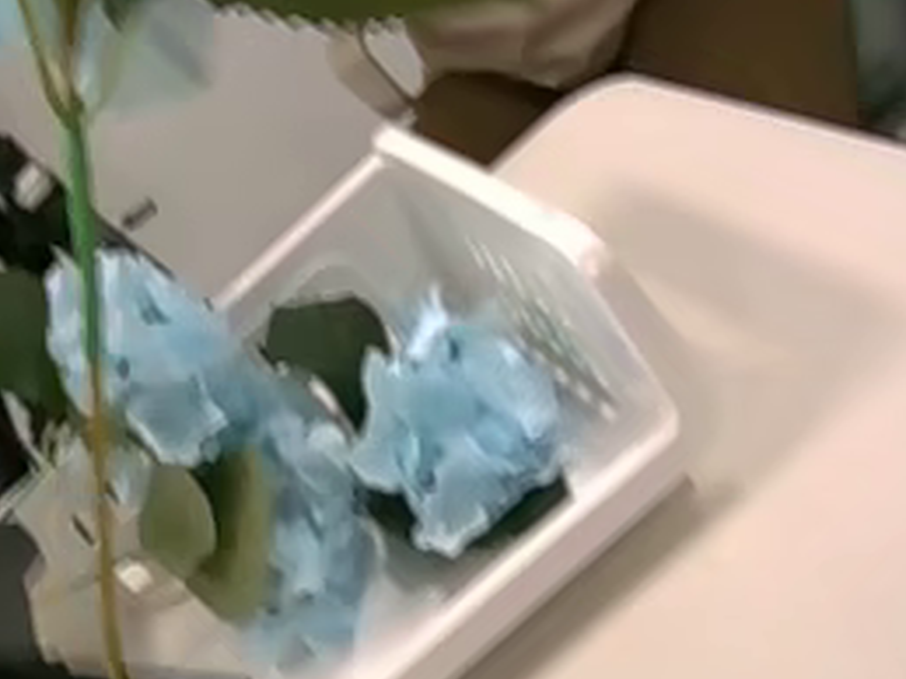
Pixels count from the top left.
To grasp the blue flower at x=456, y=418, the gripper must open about 9.9 centimetres.
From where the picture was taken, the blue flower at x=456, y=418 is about 63.8 centimetres away.
